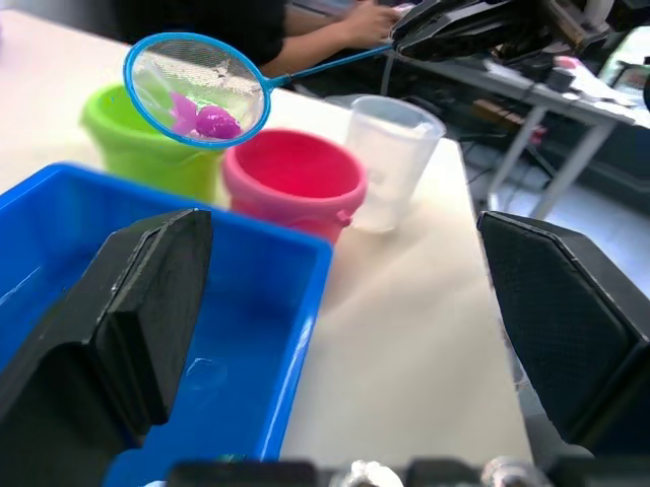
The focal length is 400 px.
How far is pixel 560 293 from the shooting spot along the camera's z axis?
0.234 ft

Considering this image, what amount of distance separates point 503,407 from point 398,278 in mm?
135

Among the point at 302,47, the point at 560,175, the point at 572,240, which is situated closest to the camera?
the point at 572,240

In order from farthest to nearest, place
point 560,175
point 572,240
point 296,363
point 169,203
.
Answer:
point 560,175 → point 169,203 → point 296,363 → point 572,240

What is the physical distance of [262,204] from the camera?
0.264m

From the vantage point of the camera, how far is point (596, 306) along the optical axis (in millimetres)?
62

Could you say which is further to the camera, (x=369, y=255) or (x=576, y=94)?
(x=576, y=94)

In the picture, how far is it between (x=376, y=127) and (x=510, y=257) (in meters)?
0.278

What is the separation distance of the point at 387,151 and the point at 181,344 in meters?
0.310

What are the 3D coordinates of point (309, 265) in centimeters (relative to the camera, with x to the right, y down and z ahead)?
(-0.9, 1.5, 25.7)

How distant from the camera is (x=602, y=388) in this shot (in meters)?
0.063

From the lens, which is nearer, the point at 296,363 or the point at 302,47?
the point at 296,363

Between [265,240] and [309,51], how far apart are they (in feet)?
2.527

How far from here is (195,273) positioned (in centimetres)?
8.5

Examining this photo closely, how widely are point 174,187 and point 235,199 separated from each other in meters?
0.057

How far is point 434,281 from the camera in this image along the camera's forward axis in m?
0.377

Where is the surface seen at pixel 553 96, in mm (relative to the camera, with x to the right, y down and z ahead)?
(605, -381, 1033)

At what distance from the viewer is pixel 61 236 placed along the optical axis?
0.889ft

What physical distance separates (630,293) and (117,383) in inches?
3.09

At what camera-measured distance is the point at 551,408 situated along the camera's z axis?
0.075m

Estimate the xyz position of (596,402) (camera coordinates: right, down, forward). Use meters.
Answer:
(0.045, 0.026, 0.064)

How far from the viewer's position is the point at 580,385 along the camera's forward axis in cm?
6.8

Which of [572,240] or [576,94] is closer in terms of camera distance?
[572,240]
